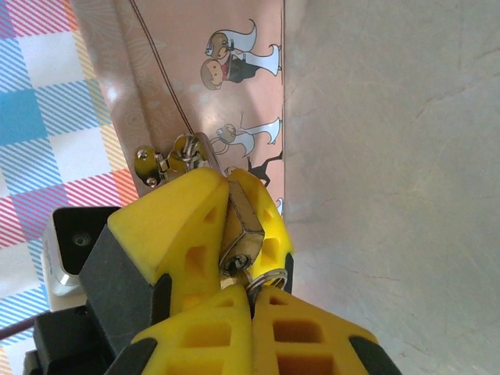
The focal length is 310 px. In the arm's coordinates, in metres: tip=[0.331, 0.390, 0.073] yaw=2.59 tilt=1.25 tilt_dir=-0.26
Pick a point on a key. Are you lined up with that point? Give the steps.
Key: pixel (269, 273)
Where the gripper would land, going straight down: (403, 252)
Gap right in the picture ~ -0.011 m
Gap up in the picture ~ -0.005 m
Picture right, in the arm's axes = (cos(yaw), sin(yaw)) = (cos(2.59), sin(2.59)) = (-0.852, 0.524)
Picture up, in the arm's axes = (-sin(yaw), cos(yaw)) = (-0.524, -0.852)
Move = gap right * picture right + gap up * picture up = -0.011 * (-0.852, 0.524) + (-0.005) * (-0.524, -0.852) = (0.012, -0.002) m
Target = tip + move = (0.331, 0.390) + (0.012, -0.002) = (0.343, 0.388) m
Distance to move = sqrt(0.012**2 + (-0.002)**2) = 0.012 m
Lined up (within 0.02 m)? 0.012 < 0.02, so yes
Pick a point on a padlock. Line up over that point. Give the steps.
Padlock: pixel (244, 226)
Where the gripper would land, going straight down: (403, 252)
Gap right in the picture ~ -0.017 m
Gap up in the picture ~ 0.016 m
Picture right, in the arm's axes = (cos(yaw), sin(yaw)) = (cos(2.59), sin(2.59)) = (-0.852, 0.524)
Picture up, in the arm's axes = (-sin(yaw), cos(yaw)) = (-0.524, -0.852)
Move = gap right * picture right + gap up * picture up = -0.017 * (-0.852, 0.524) + 0.016 * (-0.524, -0.852) = (0.006, -0.023) m
Target = tip + move = (0.331, 0.390) + (0.006, -0.023) = (0.337, 0.367) m
Distance to move = sqrt(0.006**2 + (-0.023)**2) = 0.024 m
Lined up before moving (within 0.02 m)? 0.024 >= 0.02, so no
